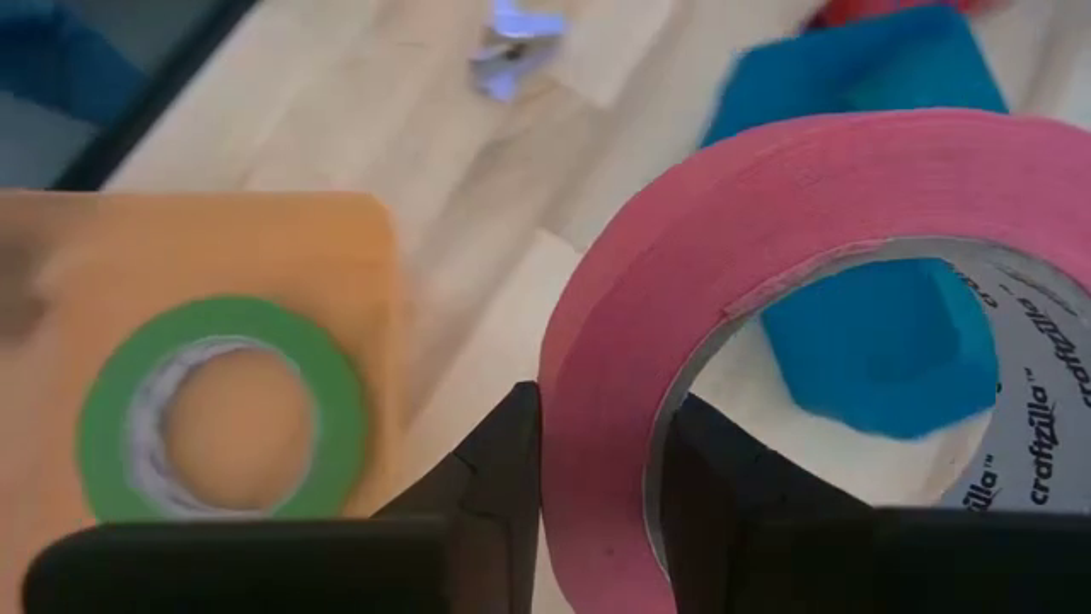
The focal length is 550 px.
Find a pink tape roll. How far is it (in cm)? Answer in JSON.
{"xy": [820, 186], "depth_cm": 7.5}
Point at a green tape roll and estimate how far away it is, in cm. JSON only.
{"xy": [133, 488], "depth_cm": 23.3}
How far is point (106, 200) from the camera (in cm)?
22.0
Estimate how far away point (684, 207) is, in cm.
7.7
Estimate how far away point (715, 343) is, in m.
0.08
